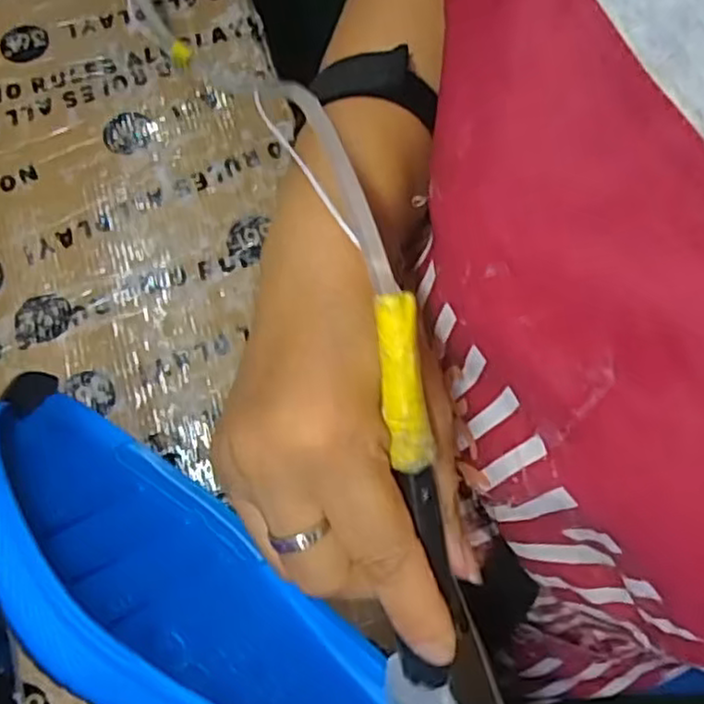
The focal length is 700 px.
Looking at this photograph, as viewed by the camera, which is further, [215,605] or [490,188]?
[215,605]

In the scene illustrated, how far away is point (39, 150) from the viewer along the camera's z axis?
45.7 cm

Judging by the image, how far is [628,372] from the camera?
177 millimetres

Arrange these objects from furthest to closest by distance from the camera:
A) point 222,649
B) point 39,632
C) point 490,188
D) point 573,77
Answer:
point 222,649 → point 39,632 → point 490,188 → point 573,77

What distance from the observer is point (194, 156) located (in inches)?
18.02

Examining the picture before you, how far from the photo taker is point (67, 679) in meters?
0.23

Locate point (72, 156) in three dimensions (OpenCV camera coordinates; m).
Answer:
(-0.190, -0.133, 0.457)

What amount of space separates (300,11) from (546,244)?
0.77 metres

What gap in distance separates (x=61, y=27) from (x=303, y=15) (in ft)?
1.40

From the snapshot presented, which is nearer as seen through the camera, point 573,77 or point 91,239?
point 573,77

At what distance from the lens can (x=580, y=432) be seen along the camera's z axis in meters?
0.20

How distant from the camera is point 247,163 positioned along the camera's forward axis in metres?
0.46

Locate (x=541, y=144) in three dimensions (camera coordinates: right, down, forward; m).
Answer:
(0.050, -0.056, 0.186)

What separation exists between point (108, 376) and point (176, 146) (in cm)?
16.4

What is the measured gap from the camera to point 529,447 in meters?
0.22

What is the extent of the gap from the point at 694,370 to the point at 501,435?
7.9 cm

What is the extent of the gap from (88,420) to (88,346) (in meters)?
0.13

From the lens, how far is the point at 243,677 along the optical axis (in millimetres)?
254

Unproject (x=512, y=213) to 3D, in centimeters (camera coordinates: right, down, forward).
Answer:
(4.4, -3.9, 19.5)

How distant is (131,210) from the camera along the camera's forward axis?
444mm

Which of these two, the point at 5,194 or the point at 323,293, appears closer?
the point at 323,293

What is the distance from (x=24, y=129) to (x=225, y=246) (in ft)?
0.56

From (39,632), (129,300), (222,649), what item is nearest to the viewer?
(39,632)
